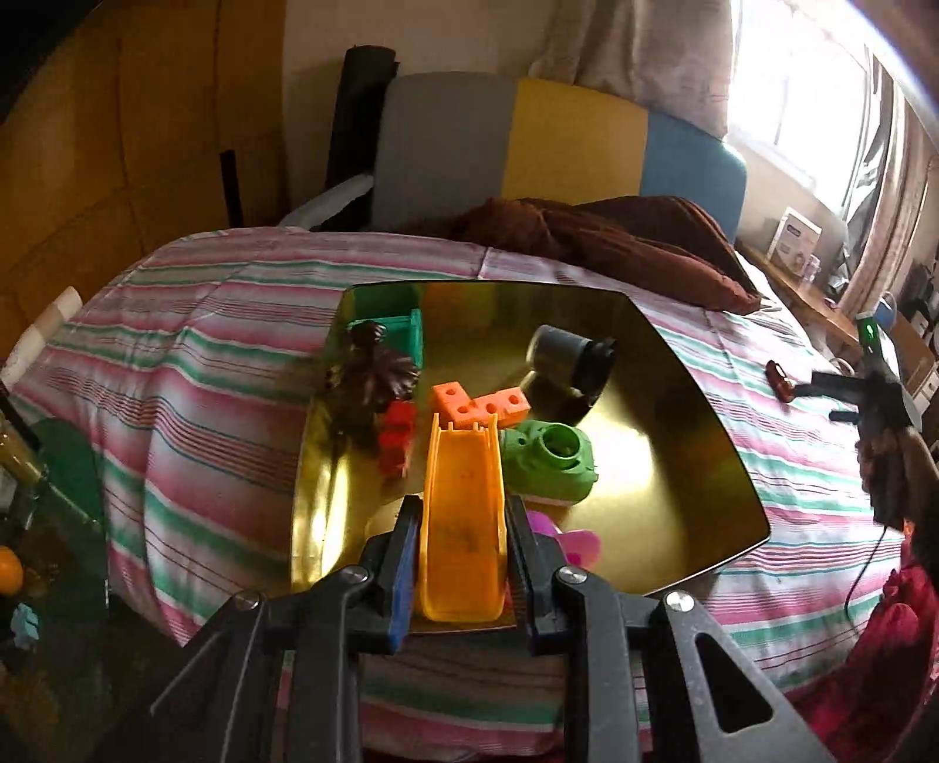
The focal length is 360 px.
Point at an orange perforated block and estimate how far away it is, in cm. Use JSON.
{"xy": [479, 405], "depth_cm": 24.3}
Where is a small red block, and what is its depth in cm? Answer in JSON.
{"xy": [397, 435], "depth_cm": 20.7}
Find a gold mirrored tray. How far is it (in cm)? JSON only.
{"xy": [675, 411], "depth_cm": 26.5}
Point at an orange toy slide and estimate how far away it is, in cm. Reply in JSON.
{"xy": [464, 523], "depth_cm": 11.0}
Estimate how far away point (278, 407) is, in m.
0.27
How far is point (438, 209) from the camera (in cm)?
91.5
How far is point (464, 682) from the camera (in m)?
0.15
